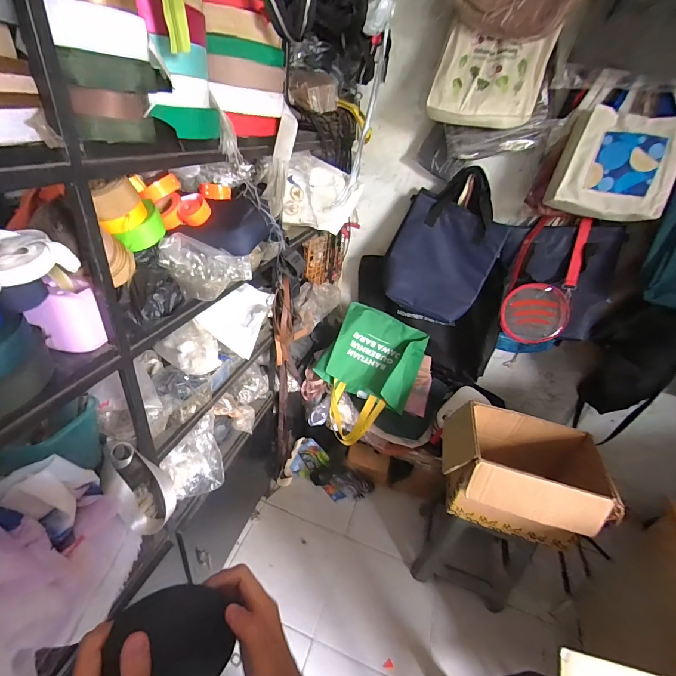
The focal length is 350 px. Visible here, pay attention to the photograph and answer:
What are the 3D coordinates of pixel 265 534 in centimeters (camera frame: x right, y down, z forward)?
(-32.0, 86.2, 145.6)

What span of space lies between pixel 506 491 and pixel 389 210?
40.83 inches

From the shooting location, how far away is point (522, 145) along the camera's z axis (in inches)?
43.03

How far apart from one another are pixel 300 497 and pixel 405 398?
2.267 ft

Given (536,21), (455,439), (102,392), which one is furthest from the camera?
(455,439)

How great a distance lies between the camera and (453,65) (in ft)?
3.368

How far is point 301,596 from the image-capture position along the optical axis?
130.9cm

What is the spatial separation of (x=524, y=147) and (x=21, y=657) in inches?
60.63

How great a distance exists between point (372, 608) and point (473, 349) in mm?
1065

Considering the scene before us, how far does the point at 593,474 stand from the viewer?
118.9cm

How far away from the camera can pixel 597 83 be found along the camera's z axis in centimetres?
97.9

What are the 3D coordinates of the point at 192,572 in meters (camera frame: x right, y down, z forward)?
(-0.441, 0.710, 0.984)

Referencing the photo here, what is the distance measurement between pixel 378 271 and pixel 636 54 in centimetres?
92.2

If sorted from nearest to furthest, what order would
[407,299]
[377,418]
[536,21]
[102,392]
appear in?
[102,392] < [536,21] < [407,299] < [377,418]

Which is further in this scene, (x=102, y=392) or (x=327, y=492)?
(x=327, y=492)

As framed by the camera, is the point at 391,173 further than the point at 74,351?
Yes

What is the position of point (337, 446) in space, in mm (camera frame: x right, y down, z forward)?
(-11, 545, 1699)

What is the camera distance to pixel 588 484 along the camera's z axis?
123.3 cm

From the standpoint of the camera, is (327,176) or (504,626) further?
(504,626)

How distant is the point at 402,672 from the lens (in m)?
1.138

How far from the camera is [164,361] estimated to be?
80.3cm

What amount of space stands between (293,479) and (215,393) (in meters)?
0.999

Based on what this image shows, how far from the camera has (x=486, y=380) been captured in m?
1.670
